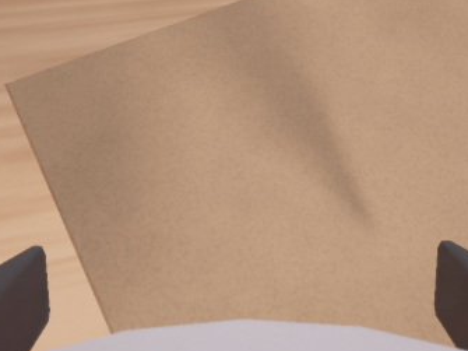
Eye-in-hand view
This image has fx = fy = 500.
Project the fingertip-to-box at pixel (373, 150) vector onto the approach axis: how long is it? Answer in inches. Number only.
=> 1.5
Which way should I jog the tool to line it up with the box, left or right?
=> right
how far ahead of the gripper tips is the spot at pixel (176, 11) along its axis
Answer in inches. Number only.
=> 4.3
